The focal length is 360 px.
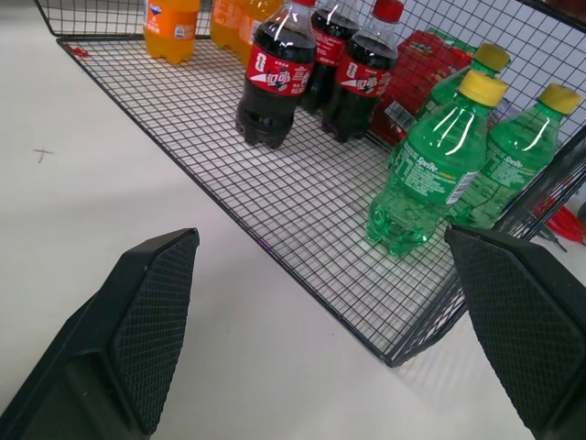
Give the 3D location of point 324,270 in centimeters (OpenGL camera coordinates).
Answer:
(3.1, -4.4, -31.0)

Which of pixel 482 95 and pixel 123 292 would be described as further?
pixel 482 95

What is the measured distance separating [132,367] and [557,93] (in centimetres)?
40.3

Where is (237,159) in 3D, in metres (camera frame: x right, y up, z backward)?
(-0.053, 0.063, -0.383)

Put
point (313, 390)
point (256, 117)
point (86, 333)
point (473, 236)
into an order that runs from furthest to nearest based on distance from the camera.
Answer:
1. point (256, 117)
2. point (313, 390)
3. point (473, 236)
4. point (86, 333)

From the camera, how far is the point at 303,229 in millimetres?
338

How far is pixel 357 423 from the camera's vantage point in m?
0.23

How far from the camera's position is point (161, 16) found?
44.3 cm

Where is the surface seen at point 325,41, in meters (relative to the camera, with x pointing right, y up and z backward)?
(0.046, 0.220, -0.449)

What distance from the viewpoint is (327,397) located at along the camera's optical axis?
0.758 ft

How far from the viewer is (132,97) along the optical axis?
402 mm

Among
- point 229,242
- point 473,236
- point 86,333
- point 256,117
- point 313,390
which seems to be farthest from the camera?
point 256,117

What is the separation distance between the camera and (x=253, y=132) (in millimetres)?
391

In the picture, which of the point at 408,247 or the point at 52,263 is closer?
the point at 52,263

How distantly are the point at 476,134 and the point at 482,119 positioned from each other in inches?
0.44

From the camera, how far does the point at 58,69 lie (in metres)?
0.40

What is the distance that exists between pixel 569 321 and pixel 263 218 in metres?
0.28

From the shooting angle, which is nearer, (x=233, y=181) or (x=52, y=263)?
(x=52, y=263)

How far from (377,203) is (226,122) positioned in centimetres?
21.1

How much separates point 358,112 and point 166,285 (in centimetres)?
40.4

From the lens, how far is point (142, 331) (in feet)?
0.22

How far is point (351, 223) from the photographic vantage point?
1.212 feet

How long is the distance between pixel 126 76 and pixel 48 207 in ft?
0.76
